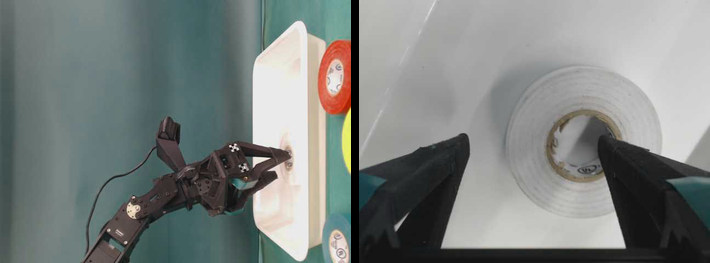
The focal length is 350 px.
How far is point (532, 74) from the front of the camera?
0.17 metres

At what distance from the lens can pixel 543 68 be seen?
0.567 feet

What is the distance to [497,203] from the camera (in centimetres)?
18.9

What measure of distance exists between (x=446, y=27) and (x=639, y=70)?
9.7 cm

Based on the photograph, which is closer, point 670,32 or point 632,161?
point 632,161

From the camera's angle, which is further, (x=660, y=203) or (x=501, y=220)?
(x=501, y=220)

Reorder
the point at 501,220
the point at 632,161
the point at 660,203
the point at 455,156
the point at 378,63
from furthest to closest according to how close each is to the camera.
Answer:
the point at 501,220 → the point at 378,63 → the point at 455,156 → the point at 632,161 → the point at 660,203

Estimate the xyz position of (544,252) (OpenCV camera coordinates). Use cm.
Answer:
(0.3, 2.5, 7.1)

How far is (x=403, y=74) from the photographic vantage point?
0.17 meters

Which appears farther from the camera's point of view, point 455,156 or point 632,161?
point 455,156

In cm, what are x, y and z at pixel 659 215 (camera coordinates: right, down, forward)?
(3.4, 2.2, 9.0)

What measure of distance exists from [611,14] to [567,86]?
4.0 cm

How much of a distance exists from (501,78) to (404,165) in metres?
0.09

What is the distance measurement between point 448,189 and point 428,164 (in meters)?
0.03

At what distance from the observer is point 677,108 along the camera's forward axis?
18.2 centimetres

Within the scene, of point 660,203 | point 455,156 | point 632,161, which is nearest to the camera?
point 660,203

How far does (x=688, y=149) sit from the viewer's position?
18.8cm

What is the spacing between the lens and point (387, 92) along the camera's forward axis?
170mm

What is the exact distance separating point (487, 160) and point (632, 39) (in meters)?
0.10

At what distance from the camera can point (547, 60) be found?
172 millimetres

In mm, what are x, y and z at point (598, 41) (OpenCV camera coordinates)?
(34, -43, 171)

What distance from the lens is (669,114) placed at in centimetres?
18.3

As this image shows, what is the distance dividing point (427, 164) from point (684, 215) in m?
0.07
